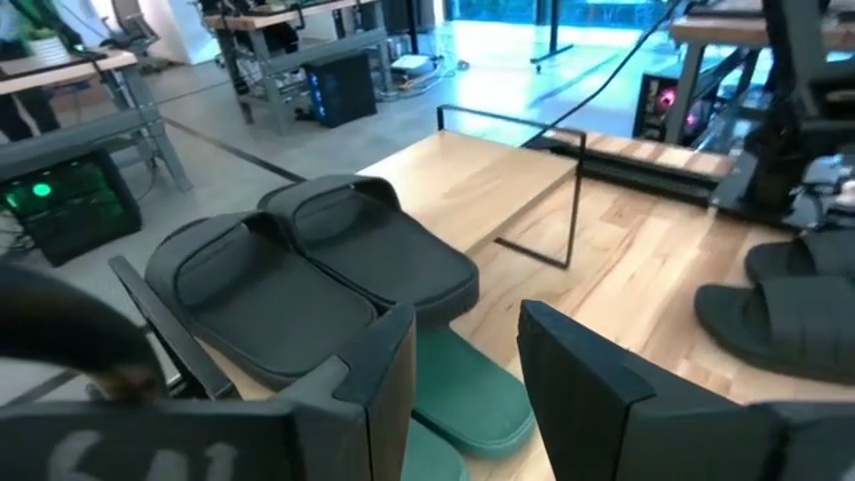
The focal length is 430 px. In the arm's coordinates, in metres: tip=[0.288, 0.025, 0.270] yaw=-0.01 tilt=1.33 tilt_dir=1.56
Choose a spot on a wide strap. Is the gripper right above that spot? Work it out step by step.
Wide strap: at (808, 301)
Going straight down, the gripper lands: below the picture
Offset right in the picture ≈ 0.332 m
Offset up in the picture ≈ 0.218 m
Picture right, in the arm's axes = (cos(yaw), sin(yaw)) = (cos(-0.01), sin(-0.01)) = (1.000, -0.010)
Picture up, in the arm's axes = (-sin(yaw), cos(yaw)) = (0.010, 1.000)
Move = offset right · picture right + offset up · picture up = 0.332 · (1.000, -0.010) + 0.218 · (0.010, 1.000) = (0.334, 0.215) m
Target = tip + move = (0.288, 0.025) + (0.334, 0.215) = (0.622, 0.240) m
Length of the move = √(0.334² + 0.215²) = 0.397 m
Lined up (within 0.02 m)? 0.397 ≥ 0.02, so no
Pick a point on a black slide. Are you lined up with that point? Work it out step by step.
Black slide: at (782, 325)
Going straight down, the gripper lands: below the picture
Offset right in the picture ≈ 0.301 m
Offset up in the picture ≈ 0.201 m
Picture right, in the arm's axes = (cos(yaw), sin(yaw)) = (cos(-0.01), sin(-0.01)) = (1.000, -0.010)
Picture up, in the arm's axes = (-sin(yaw), cos(yaw)) = (0.010, 1.000)
Move = offset right · picture right + offset up · picture up = 0.301 · (1.000, -0.010) + 0.201 · (0.010, 1.000) = (0.303, 0.198) m
Target = tip + move = (0.288, 0.025) + (0.303, 0.198) = (0.591, 0.223) m
Length of the move = √(0.303² + 0.198²) = 0.362 m
Lined up (within 0.02 m)? 0.362 ≥ 0.02, so no
